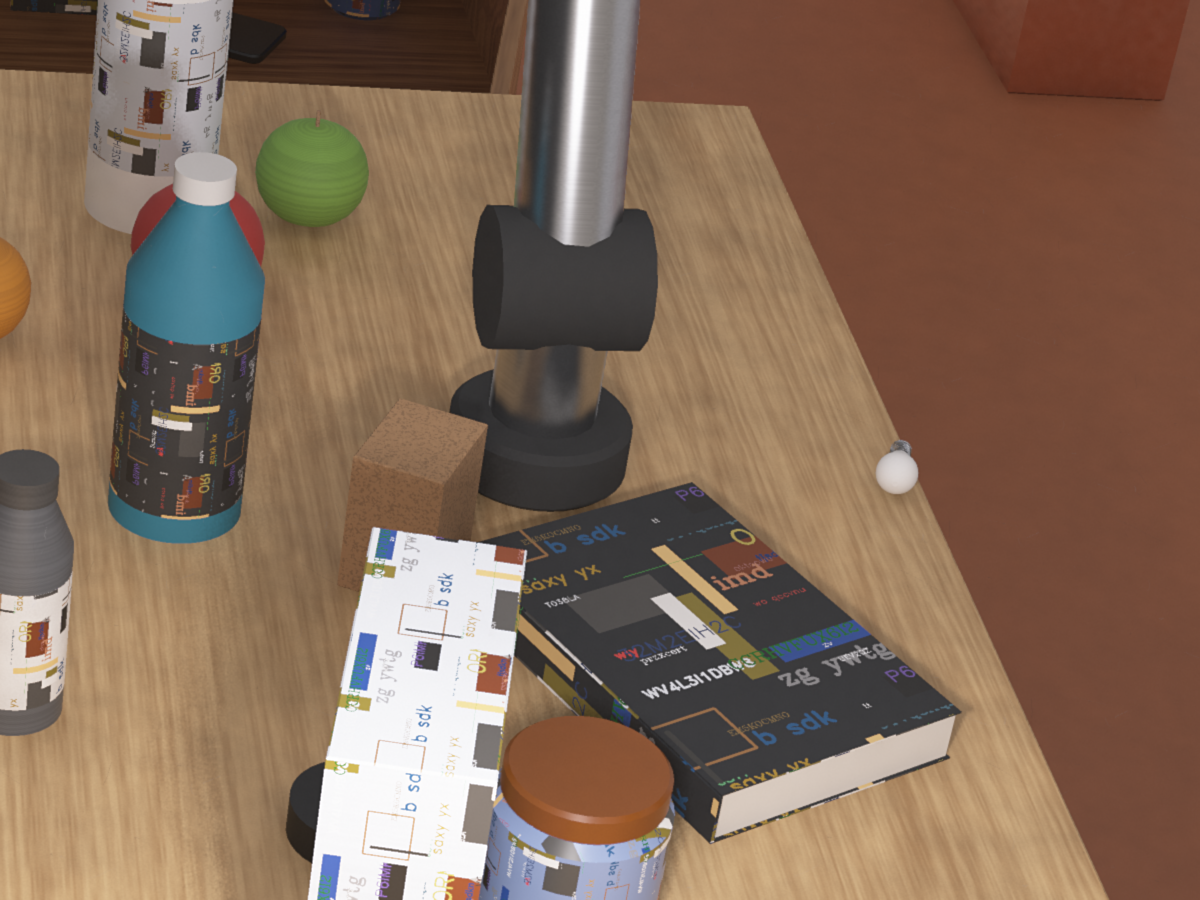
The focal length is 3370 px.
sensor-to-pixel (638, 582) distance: 1.7 meters
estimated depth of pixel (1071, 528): 3.5 meters
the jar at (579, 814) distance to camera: 1.4 meters
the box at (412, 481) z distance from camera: 1.7 meters
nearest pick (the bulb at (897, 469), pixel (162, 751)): pixel (162, 751)
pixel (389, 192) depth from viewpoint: 2.1 meters
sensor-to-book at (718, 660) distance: 1.6 meters
